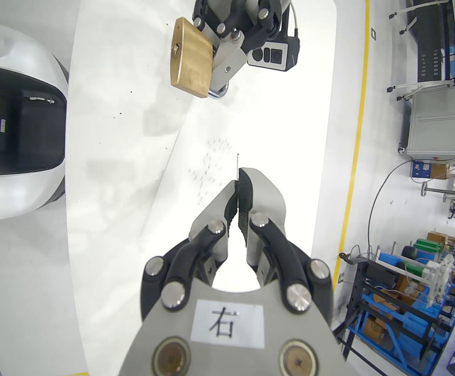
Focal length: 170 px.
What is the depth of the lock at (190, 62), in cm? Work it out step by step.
True span ≈ 4.3 cm
Edge pixels: (189, 93), (193, 26)
Apparent span = sqrt((193 - 189)^2 + (93 - 26)^2) = 67 px
Distance = focal length * true span / apparent span = 170 * 4.3 / 67 = 10.9 cm
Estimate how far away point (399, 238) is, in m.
2.850
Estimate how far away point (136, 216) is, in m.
0.304
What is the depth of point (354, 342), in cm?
218.2
